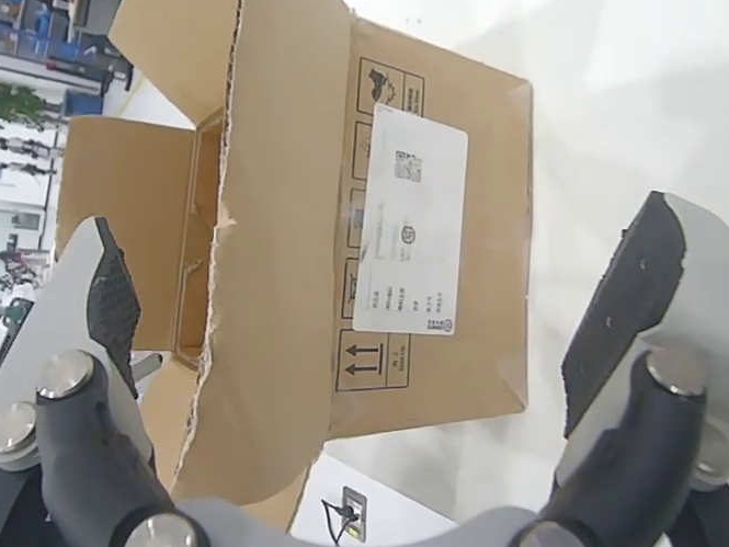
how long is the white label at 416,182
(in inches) 5.0 in
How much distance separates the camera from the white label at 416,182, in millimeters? 310 mm
